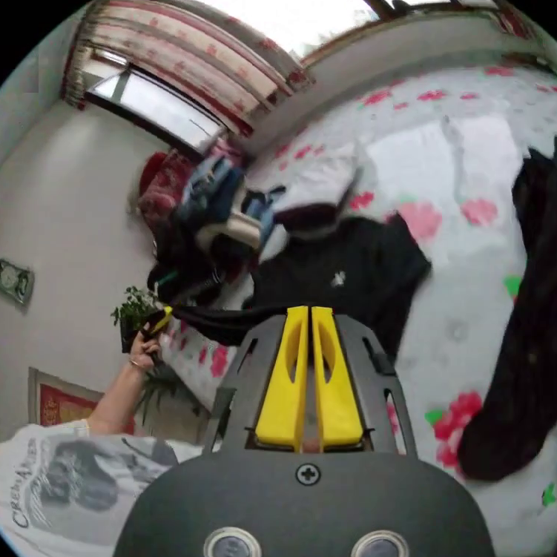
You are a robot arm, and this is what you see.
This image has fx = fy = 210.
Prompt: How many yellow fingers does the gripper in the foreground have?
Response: Two yellow fingers.

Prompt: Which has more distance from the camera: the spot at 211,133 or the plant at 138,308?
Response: the spot at 211,133

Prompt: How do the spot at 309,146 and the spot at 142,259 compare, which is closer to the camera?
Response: the spot at 309,146

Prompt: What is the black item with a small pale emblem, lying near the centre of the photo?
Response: It is a black short-sleeved shirt.

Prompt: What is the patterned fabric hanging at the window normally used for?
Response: It is a curtain, normally used to block light and provide privacy.

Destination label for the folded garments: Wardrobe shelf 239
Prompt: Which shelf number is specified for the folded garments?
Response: The folded garments should go to wardrobe shelf 239.

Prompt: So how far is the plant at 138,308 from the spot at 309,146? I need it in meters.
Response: 1.57 metres

